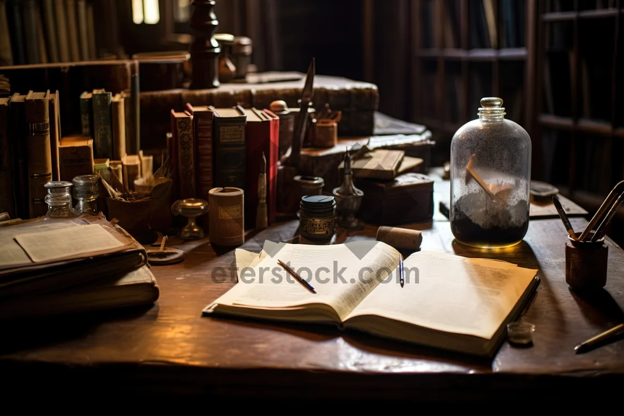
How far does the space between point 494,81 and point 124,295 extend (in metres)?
2.80

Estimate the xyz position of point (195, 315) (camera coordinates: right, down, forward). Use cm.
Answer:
(-22, 20, 120)

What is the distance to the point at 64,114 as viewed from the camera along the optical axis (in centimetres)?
194

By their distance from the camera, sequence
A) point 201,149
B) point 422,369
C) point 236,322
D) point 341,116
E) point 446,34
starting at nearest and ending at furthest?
point 422,369, point 236,322, point 201,149, point 341,116, point 446,34

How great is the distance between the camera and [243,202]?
1718 mm

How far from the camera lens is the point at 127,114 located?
6.52 feet

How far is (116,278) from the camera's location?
1.20 metres

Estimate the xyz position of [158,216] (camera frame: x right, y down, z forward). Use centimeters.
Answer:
(-42, 2, 172)

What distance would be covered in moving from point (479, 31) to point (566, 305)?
2.76 meters

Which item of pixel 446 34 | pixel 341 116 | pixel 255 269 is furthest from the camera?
pixel 446 34

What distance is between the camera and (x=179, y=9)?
3.87 m

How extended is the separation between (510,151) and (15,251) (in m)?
1.10

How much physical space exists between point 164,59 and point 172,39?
1.57 meters

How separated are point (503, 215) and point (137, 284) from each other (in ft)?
2.85

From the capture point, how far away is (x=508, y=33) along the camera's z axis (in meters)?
3.35

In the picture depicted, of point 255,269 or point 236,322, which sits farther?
point 255,269

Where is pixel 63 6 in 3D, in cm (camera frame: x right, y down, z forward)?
(-109, -89, 278)

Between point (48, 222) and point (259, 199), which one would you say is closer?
point (48, 222)

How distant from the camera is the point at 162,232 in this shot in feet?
5.64

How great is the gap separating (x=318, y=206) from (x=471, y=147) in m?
0.40

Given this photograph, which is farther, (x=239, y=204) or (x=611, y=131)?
(x=611, y=131)

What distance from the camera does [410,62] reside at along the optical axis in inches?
177

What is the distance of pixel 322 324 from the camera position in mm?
1148
